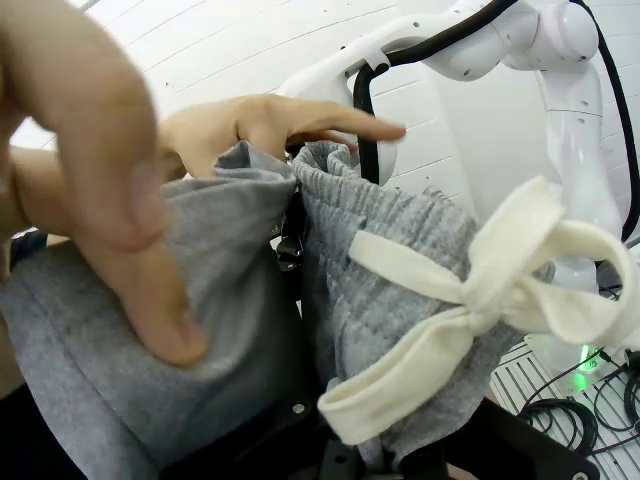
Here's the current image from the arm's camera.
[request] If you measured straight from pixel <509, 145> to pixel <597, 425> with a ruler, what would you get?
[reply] ~1.36m.
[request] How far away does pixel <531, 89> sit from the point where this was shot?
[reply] ~1.40m.
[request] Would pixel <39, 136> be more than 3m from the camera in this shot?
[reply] Nope.
